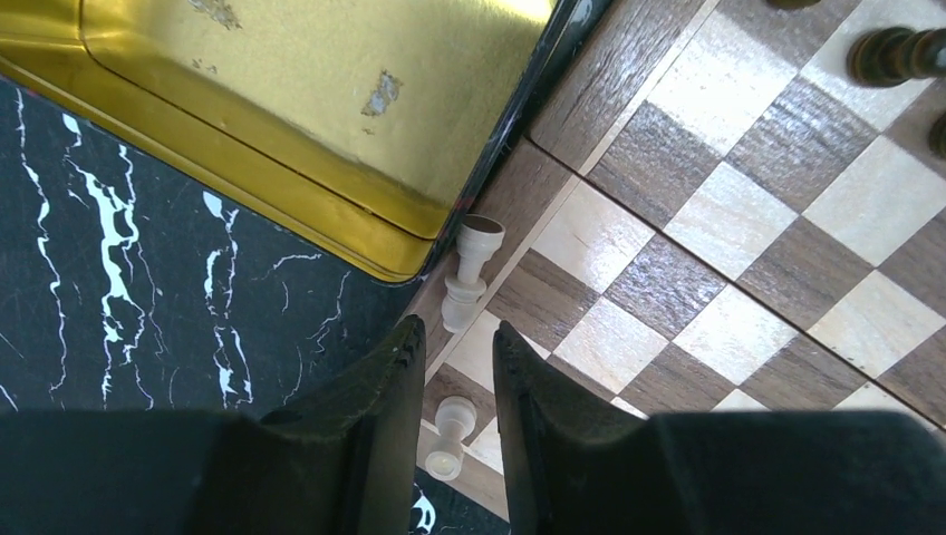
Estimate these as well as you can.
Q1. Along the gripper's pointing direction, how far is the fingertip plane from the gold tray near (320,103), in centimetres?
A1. roughly 8.5 cm

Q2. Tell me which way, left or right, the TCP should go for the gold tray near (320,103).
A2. left

